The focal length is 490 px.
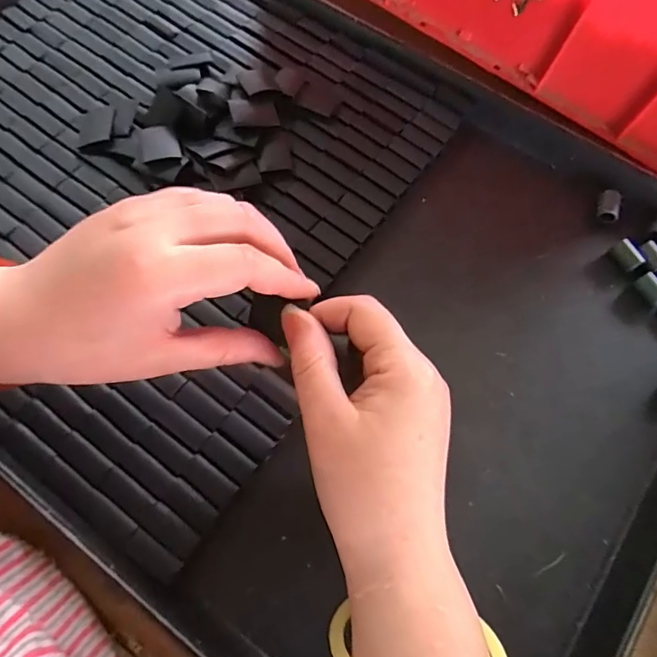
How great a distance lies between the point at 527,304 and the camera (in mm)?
324

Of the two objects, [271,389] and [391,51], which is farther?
[391,51]

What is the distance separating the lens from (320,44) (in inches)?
15.14

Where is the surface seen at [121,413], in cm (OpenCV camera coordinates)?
(-11.9, 4.9, 27.9)

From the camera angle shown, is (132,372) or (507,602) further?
(507,602)

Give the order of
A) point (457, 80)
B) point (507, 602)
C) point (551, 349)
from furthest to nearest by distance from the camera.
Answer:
1. point (457, 80)
2. point (551, 349)
3. point (507, 602)

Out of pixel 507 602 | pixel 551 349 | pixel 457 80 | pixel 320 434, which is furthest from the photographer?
pixel 457 80

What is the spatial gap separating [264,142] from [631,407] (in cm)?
29.5

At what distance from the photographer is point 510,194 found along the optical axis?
0.35 m

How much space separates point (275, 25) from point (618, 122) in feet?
0.90

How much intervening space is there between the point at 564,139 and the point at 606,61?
5.3cm

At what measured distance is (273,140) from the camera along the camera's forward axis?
1.107 feet

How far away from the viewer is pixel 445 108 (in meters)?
0.36

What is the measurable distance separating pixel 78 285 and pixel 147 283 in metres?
0.03

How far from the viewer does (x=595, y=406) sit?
0.30m

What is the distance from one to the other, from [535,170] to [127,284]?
30.5 centimetres

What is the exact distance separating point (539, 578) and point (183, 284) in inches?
9.57

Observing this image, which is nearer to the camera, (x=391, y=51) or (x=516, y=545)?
(x=516, y=545)

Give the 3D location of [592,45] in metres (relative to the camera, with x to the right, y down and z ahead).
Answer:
(0.179, -0.191, 0.328)

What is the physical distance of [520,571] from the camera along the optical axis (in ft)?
0.88

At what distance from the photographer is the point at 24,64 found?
369 mm

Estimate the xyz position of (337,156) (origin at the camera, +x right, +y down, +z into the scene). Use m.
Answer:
(0.006, -0.122, 0.343)

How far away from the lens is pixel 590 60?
0.34 m
